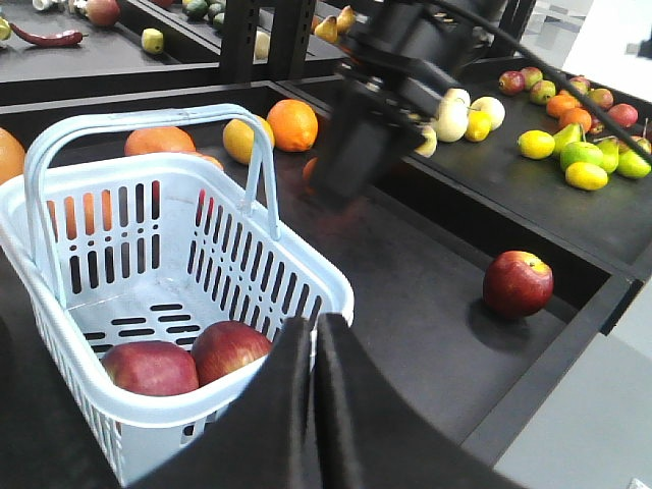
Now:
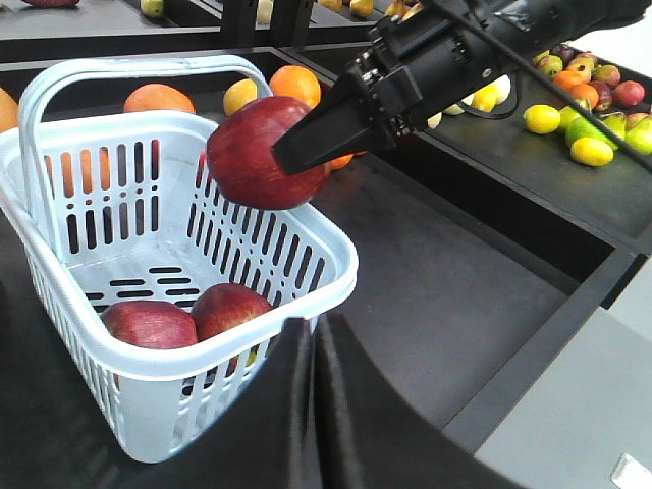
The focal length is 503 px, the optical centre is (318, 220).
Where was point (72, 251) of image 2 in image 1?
[75, 291]
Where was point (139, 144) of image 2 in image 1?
[140, 185]
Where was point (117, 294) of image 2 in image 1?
[119, 334]
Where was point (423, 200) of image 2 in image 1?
[420, 229]
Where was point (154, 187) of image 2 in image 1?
[155, 226]
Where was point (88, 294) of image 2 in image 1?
[89, 335]
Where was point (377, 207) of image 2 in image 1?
[375, 237]
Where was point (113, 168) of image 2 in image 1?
[115, 210]
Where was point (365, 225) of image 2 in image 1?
[363, 256]
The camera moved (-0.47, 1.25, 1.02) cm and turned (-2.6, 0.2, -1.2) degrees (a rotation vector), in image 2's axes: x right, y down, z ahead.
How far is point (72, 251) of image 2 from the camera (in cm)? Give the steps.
In image 1: (75, 291)
Lens distortion: small
Corrected for the turn = (75, 291) rotated by (2.6, -0.2, 1.2) degrees = (73, 263)
Shift in y = 263 − 251 = 12 px
Pixels from centre = 263 − 220 = 43 px
Depth = (focal length × move down − pixels from centre × move ahead) / shift = (503 × 1.25 − 43 × 1.02) / 12 = (628.75 − 43.86) / 12 = 584.89 / 12 = 48.7 cm
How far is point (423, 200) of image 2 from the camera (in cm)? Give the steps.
In image 1: (420, 229)
Lens distortion: small
Corrected for the turn = (420, 229) rotated by (2.6, -0.2, 1.2) degrees = (418, 208)
Shift in y = 208 − 200 = 8 px, too small to triangulate
Depth by eye ≈ 76.7 cm
